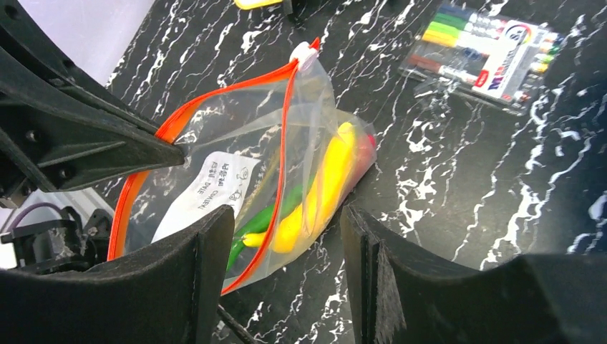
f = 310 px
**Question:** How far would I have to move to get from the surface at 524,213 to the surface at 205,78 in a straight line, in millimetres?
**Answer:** Around 481 millimetres.

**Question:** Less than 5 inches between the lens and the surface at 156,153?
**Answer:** No

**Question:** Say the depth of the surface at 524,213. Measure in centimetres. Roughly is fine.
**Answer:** Depth: 32 centimetres.

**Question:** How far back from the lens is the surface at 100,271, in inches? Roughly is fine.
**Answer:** Somewhere near 3 inches.

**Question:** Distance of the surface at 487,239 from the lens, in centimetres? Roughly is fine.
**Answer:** Approximately 33 centimetres.

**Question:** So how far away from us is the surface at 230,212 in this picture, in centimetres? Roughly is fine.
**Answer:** Roughly 14 centimetres from the viewpoint.

